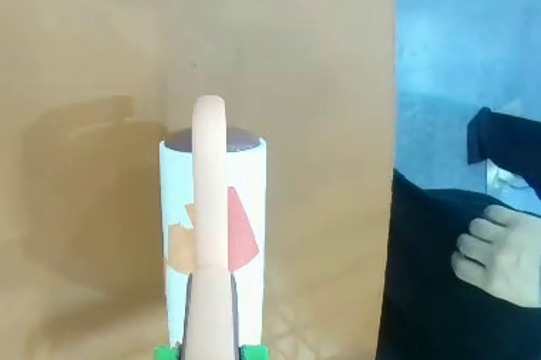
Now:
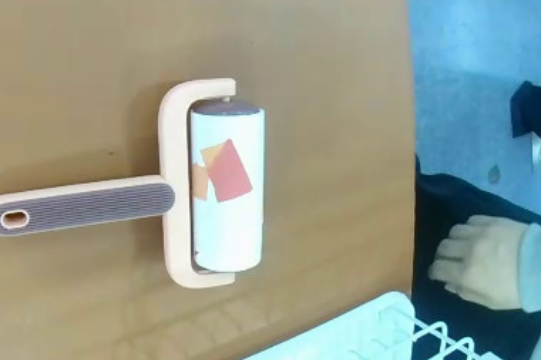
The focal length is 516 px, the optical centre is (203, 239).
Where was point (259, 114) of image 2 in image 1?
moved
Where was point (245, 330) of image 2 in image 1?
out of view
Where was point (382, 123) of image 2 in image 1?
[358, 166]
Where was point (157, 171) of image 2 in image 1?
moved
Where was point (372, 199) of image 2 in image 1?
[339, 260]
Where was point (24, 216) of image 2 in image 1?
moved
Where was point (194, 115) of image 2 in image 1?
moved
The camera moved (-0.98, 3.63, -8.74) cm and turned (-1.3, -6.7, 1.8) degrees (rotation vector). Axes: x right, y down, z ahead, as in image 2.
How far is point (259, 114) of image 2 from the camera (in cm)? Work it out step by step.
Same point in image 1: it moved, so can't triangulate
Depth ≈ 28.9 cm
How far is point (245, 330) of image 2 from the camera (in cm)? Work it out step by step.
Same point in image 1: out of view, so can't triangulate
Depth ≈ 40.6 cm
